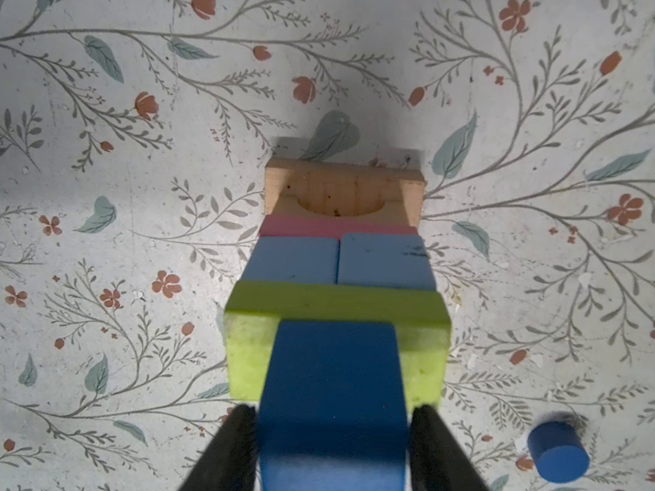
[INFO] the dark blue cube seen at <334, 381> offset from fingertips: Right: 0.1 centimeters, up: 1.5 centimeters and back: 0.1 centimeters
